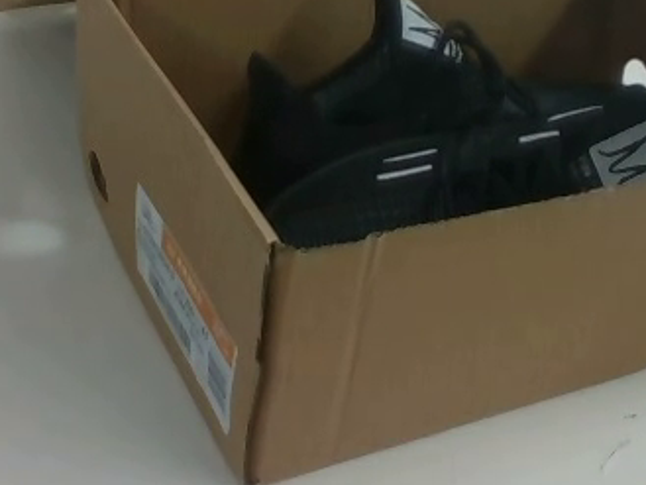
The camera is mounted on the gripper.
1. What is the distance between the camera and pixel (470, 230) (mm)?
404
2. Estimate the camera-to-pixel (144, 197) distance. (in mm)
500
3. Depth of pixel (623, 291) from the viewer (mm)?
467
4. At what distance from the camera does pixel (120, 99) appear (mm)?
501
